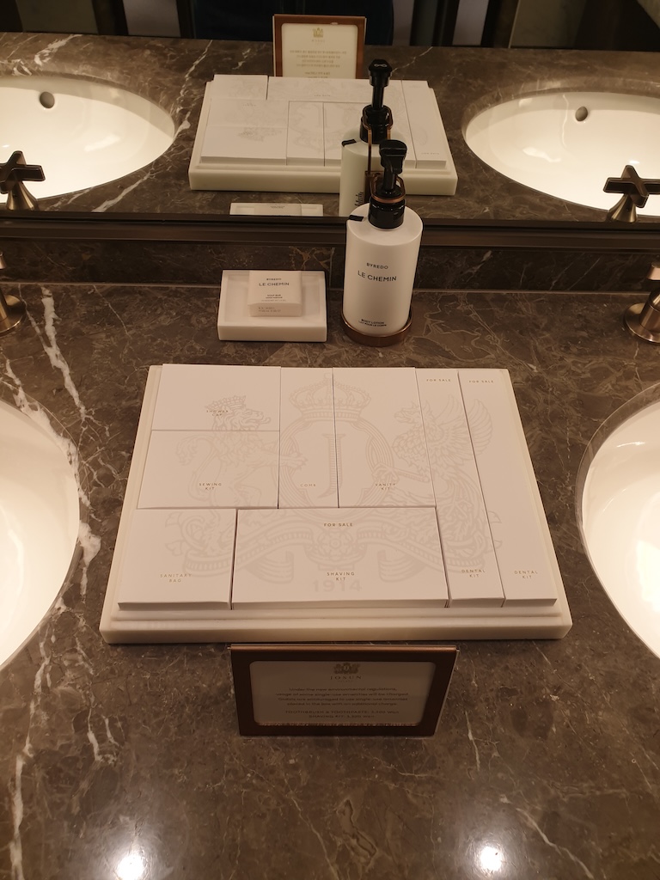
Operator: What's the camera depth reading for the marble soap dish at [269, 324]?
[1] 51cm
[2] 80cm
[3] 32cm
Robot: 2
Operator: Does the bottle pump nozzle at [389, 187] appear deeper in the image than point [420, 320]?
[1] No
[2] Yes
Robot: 1
Operator: How far does the camera sit from the le chemin soap box at [275, 294]?
[1] 42cm
[2] 80cm
Robot: 2
Operator: Is point [122, 268] further away from the camera than point [115, 519]?
[1] Yes
[2] No
Robot: 1
